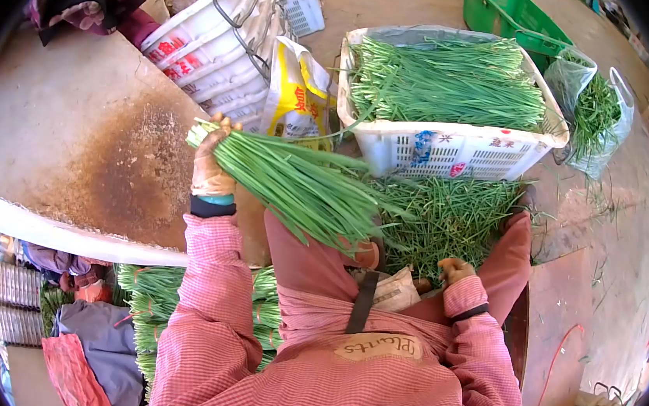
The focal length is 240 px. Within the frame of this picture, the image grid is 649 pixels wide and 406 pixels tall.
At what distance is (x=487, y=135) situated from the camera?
45.9cm

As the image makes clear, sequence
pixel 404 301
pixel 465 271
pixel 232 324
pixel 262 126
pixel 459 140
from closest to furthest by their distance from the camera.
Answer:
pixel 232 324
pixel 465 271
pixel 404 301
pixel 459 140
pixel 262 126

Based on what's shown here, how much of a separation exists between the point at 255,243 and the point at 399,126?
53.2 centimetres

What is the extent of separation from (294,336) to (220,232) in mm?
276

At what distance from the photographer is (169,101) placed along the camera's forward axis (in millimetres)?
427

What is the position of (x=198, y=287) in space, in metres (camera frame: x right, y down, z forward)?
(-0.172, 0.113, 0.278)

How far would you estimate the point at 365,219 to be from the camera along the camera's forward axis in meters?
0.40

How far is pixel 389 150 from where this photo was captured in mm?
639

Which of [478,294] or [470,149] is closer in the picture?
[478,294]

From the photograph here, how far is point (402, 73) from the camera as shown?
589 mm

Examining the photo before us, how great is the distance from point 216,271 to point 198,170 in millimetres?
139

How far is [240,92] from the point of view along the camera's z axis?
0.58 meters

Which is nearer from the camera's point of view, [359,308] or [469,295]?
[469,295]

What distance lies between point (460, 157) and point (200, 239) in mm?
662

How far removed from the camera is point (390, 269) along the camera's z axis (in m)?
0.76

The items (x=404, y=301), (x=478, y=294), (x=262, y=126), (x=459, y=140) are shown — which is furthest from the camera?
(x=262, y=126)

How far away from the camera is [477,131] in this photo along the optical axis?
0.46 metres

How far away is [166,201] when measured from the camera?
0.40 meters

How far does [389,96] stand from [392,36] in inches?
13.34

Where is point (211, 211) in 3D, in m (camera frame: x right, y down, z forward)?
(-0.159, 0.010, 0.311)

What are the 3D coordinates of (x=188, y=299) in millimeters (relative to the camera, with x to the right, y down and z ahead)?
(-187, 129, 270)

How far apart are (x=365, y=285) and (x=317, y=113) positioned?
71.3cm

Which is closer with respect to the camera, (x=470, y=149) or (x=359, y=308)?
(x=359, y=308)
